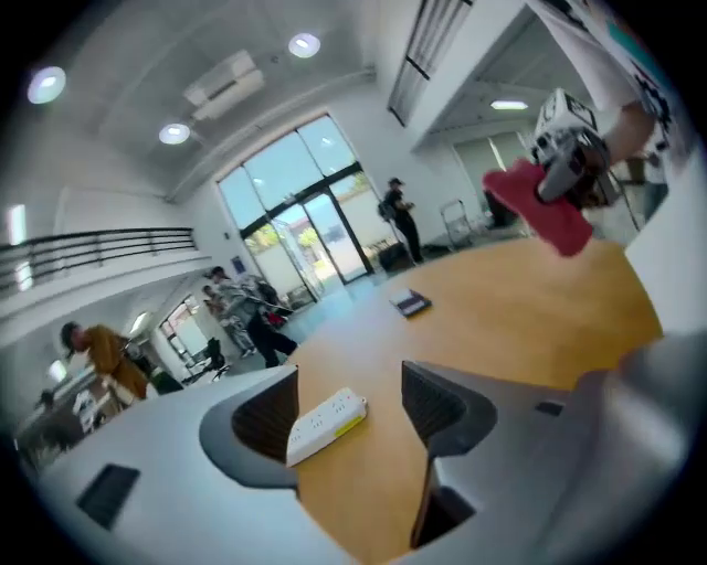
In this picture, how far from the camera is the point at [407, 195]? Around 139.8 in
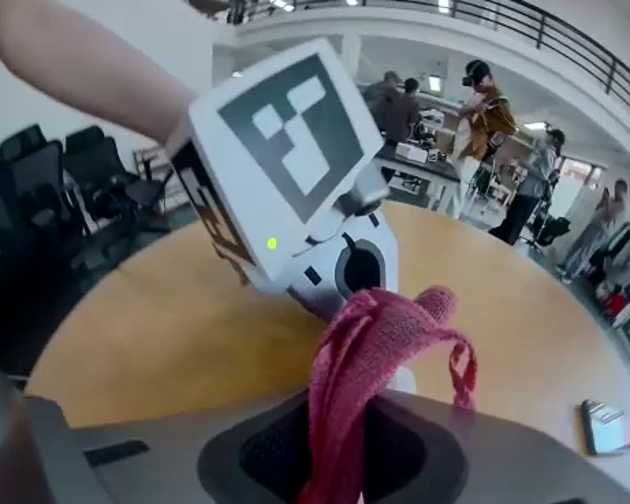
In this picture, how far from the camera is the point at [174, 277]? Around 9.0 in
